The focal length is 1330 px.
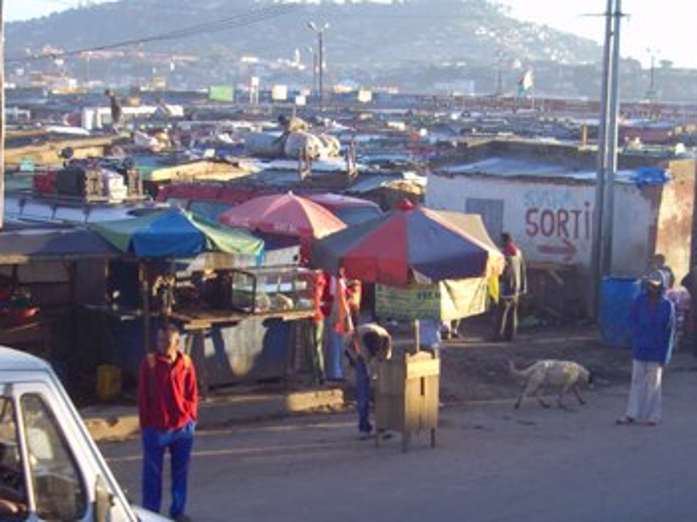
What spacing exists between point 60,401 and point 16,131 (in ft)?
136

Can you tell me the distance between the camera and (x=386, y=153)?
43.7m

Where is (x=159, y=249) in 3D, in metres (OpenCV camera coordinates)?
(-2.03, -0.12, 14.41)

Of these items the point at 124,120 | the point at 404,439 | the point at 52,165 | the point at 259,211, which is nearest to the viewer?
the point at 404,439

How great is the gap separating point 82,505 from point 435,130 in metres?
59.6

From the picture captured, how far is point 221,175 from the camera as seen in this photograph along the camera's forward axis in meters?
30.2

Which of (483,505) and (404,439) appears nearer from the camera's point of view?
(483,505)

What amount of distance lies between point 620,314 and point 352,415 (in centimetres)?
653

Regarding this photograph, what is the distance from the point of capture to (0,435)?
603cm

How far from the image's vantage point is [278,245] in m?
16.3

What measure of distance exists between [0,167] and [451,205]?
9402 mm

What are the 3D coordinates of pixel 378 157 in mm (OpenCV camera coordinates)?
(925, -3165, 41174)

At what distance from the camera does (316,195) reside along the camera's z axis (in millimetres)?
24013

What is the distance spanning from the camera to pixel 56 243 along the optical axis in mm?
14282

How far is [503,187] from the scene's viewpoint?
80.1 feet

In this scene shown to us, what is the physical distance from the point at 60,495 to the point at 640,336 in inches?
383

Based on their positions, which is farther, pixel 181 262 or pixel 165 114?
pixel 165 114

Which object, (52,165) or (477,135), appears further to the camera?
(477,135)

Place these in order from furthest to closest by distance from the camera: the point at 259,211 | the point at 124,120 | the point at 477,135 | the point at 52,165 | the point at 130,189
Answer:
the point at 124,120, the point at 477,135, the point at 52,165, the point at 130,189, the point at 259,211

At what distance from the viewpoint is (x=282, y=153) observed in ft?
122

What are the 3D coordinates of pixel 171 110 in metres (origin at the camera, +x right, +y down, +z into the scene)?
(-10.37, -8.83, 79.32)

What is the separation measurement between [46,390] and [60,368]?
9143 millimetres

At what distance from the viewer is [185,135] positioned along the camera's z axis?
186 feet
